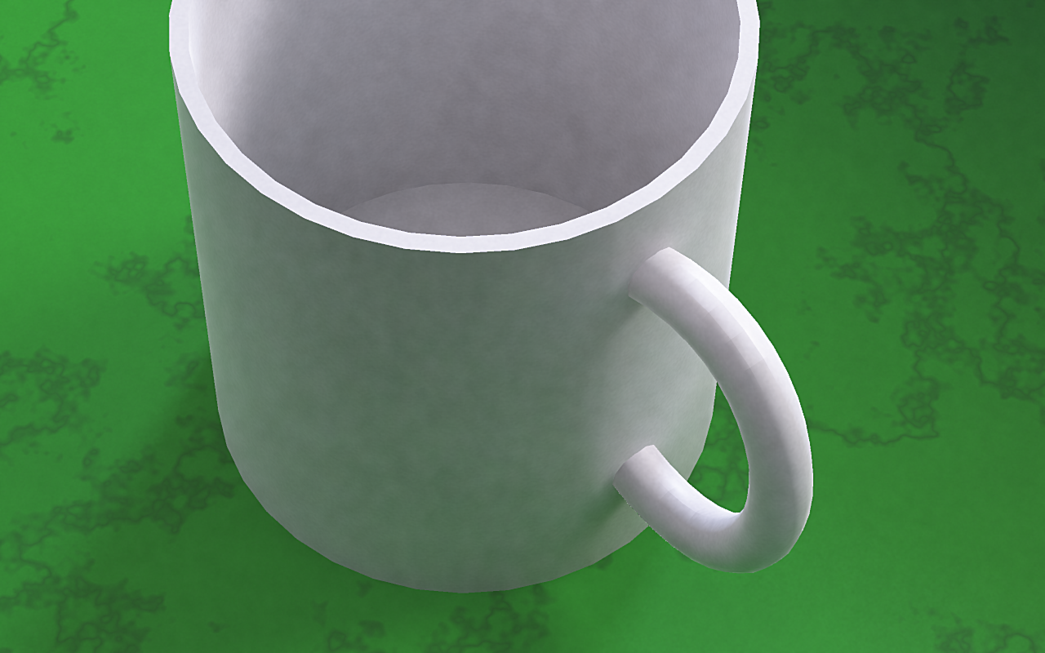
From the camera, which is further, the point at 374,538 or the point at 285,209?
the point at 374,538

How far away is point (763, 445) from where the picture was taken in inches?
16.11

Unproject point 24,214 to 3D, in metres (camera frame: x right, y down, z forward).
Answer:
(-0.096, -0.022, 0.523)

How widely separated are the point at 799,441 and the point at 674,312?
2.7cm

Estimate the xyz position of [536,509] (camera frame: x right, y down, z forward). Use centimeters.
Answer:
(0.2, 3.1, 45.6)

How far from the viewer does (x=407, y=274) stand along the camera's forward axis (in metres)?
0.401

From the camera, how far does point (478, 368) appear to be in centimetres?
42.0

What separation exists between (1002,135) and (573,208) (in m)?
0.088

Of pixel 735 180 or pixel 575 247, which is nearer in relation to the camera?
pixel 575 247

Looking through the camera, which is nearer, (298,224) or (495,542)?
(298,224)

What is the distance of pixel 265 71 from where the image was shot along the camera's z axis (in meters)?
0.470

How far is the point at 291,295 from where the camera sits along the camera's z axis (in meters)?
0.418

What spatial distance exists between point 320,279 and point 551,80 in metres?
0.100

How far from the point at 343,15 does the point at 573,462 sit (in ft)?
0.298

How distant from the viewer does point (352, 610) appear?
47.3cm

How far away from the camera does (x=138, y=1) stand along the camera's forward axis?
555mm

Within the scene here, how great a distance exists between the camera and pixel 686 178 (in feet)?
1.328

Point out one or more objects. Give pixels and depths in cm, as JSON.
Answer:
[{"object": "mug", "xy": [485, 342], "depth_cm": 41.4}]
